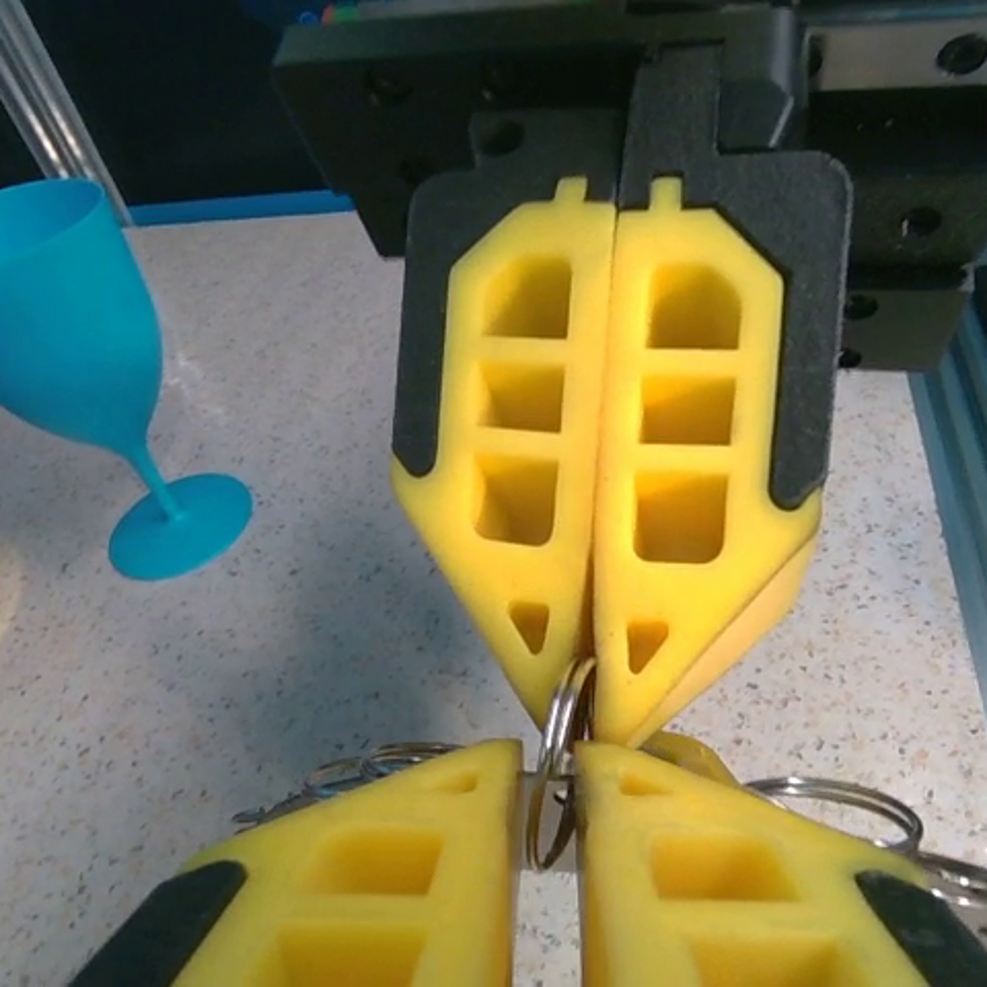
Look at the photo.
Operator: In which direction and by how much should the end effector translate sideways to align with the blue goblet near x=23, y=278? In meters, please. No need to be exact.
Robot: 0.19 meters to the left
Operator: How far forward is the blue goblet, measured from the fingertips along where the gripper points? In meters, please. No need to be exact.
Robot: 0.21 meters
